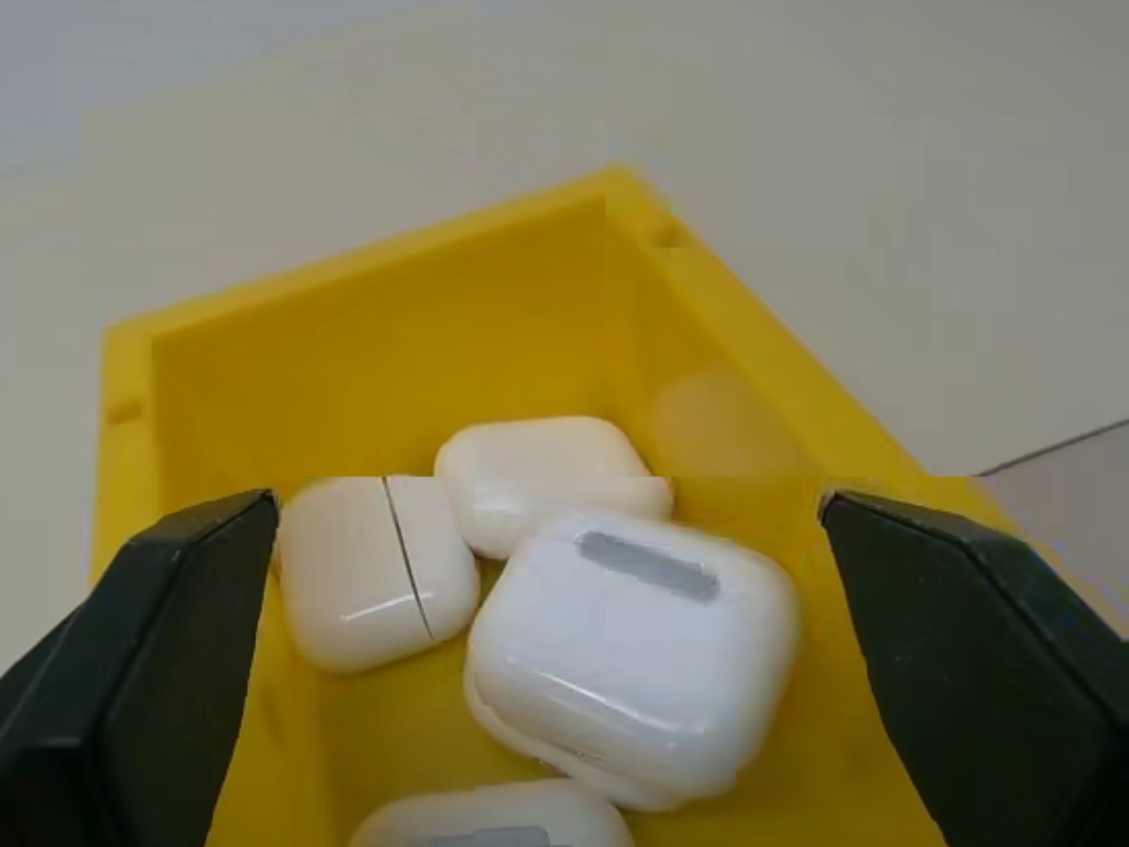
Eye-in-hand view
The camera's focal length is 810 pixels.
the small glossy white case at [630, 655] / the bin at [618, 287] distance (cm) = 8.2
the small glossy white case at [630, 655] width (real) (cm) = 5.1
